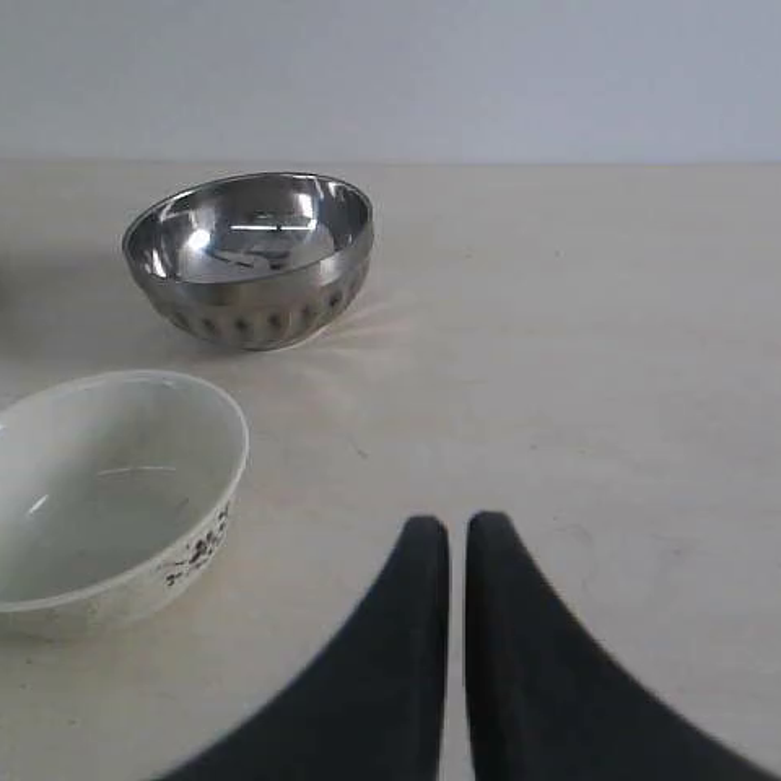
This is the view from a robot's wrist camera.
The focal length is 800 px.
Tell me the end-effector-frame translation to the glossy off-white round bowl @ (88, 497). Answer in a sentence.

Measured from the fingertips in the gripper's frame, the glossy off-white round bowl @ (88, 497) lies 16.4 cm left, 11.4 cm down and 22.0 cm forward.

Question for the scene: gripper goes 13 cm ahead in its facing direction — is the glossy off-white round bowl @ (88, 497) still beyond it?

yes

